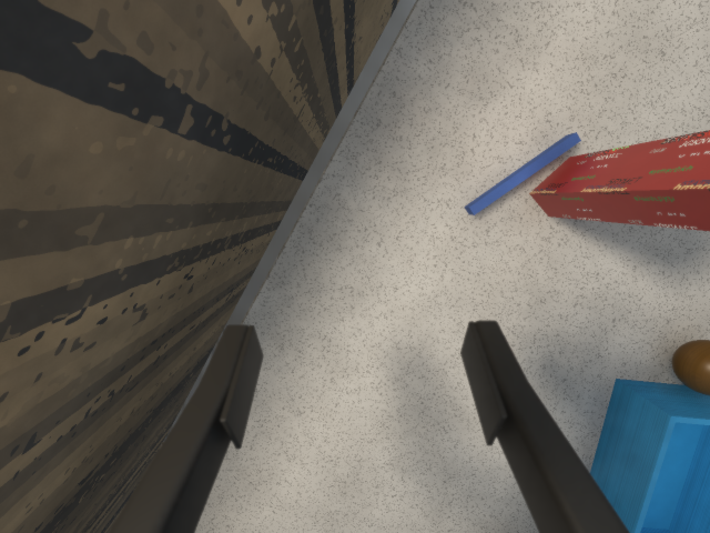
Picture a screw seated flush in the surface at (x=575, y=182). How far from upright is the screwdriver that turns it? 90°
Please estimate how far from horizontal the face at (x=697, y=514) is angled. 90°
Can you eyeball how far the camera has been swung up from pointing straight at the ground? 11°
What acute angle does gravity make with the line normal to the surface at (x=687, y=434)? 0°
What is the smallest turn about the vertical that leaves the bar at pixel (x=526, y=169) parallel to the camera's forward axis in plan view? 57°
